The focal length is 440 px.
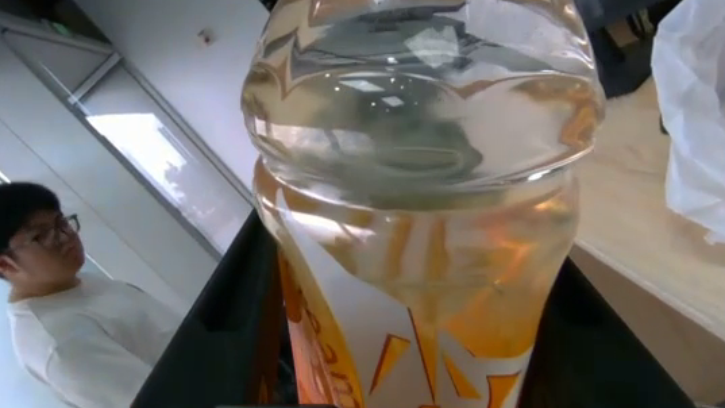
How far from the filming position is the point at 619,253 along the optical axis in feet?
1.516

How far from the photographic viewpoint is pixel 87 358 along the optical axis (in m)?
0.821

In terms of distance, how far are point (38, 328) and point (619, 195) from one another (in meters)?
1.006

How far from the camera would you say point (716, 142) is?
426 mm

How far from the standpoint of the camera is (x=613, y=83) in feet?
2.668

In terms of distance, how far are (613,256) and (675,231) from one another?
2.35 inches

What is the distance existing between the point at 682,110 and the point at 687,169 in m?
0.067

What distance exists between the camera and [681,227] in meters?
0.430

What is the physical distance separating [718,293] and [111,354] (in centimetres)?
94.2

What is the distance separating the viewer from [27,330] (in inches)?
32.66

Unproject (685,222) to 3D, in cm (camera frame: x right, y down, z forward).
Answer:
(31.3, 1.8, 43.2)

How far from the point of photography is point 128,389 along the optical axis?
2.703ft

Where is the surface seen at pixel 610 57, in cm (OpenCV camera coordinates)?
(47.7, -28.2, 86.1)

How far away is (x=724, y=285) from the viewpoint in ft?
1.161

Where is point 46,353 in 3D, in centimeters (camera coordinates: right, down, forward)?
(-59.5, 28.1, 81.1)

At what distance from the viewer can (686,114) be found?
44.9cm

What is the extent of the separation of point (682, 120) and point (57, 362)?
3.380 ft
